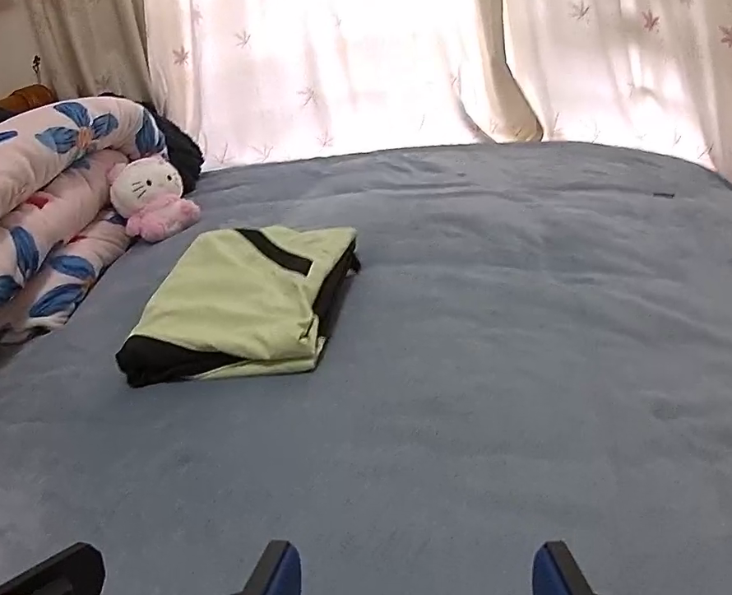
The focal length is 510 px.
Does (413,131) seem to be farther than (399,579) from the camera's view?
Yes

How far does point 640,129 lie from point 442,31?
0.600 metres

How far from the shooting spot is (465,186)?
0.984 meters

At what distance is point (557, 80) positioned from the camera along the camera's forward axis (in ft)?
3.971

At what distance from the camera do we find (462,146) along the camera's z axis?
51.36 inches

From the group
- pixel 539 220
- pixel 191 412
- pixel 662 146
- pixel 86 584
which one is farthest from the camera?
pixel 662 146

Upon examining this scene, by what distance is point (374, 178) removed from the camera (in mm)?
1129

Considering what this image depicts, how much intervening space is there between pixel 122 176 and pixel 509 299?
2.773ft

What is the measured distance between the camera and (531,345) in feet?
1.701

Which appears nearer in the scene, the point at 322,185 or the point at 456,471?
the point at 456,471

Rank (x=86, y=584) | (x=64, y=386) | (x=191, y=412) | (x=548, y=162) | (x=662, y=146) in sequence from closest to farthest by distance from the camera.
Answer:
(x=86, y=584) < (x=191, y=412) < (x=64, y=386) < (x=548, y=162) < (x=662, y=146)

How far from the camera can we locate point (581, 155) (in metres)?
1.123

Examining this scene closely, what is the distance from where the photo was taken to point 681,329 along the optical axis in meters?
0.504

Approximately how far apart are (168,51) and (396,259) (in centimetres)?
113.0

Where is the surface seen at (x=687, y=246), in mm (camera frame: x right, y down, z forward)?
(495, -107, 681)

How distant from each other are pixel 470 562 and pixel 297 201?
0.875 meters

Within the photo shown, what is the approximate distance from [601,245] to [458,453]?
0.462 m

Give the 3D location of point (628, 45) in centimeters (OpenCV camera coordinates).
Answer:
(67.9, -74.7, 114.7)

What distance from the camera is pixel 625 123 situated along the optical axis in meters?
1.234

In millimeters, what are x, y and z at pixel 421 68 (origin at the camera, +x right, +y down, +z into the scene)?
(132, -635, 1283)

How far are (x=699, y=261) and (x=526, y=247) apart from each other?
267 millimetres

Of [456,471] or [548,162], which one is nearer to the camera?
[456,471]

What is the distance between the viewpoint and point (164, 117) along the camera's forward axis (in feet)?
4.637
